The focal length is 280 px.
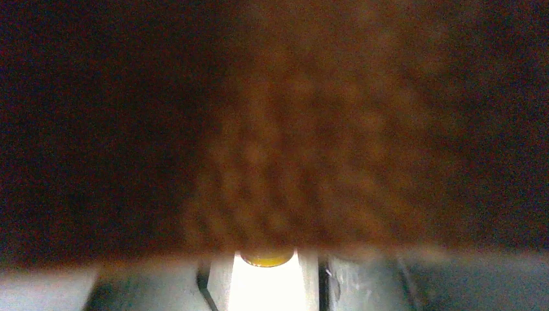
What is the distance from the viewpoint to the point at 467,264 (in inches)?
1.27

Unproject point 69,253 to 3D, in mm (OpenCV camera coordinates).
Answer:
(-24, 11, 33)

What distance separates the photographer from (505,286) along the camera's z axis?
30 mm

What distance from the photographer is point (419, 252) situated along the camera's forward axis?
0.107 feet

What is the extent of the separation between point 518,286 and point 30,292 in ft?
0.17

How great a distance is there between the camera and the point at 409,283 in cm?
3.3

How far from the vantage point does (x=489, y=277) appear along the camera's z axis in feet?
0.10

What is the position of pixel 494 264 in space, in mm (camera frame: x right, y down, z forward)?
(26, 12, 32)

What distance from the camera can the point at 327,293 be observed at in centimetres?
6.3

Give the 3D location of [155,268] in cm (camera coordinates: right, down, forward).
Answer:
(-2.0, 1.9, 4.7)

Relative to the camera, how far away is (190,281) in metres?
0.06

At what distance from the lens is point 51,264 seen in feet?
0.11

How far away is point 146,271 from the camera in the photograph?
4.7 cm
